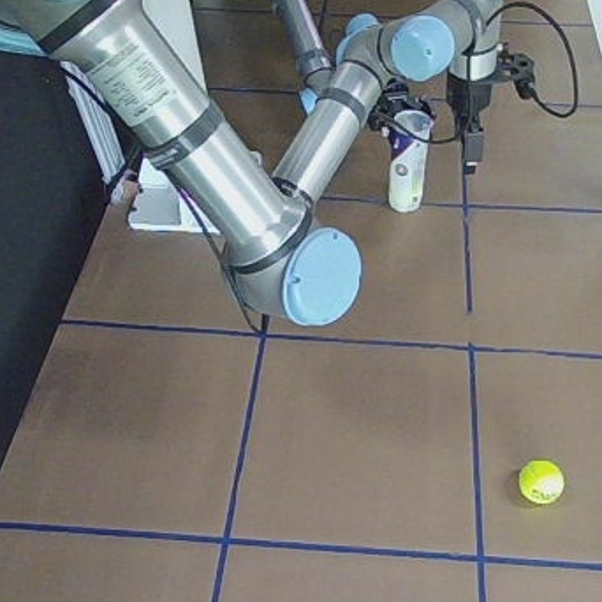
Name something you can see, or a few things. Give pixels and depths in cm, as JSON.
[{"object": "Wilson tennis ball", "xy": [541, 481], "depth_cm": 102.0}]
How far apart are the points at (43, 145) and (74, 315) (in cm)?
35.9
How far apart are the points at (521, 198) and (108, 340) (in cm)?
94.3
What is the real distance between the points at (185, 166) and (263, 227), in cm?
10.6
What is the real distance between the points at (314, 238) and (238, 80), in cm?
119.8
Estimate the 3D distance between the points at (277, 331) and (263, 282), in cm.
49.2
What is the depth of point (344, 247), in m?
0.779
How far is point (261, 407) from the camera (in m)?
1.159
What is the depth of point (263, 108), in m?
1.662
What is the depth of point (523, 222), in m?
1.437
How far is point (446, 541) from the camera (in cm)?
102.2
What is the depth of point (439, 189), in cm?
149.5
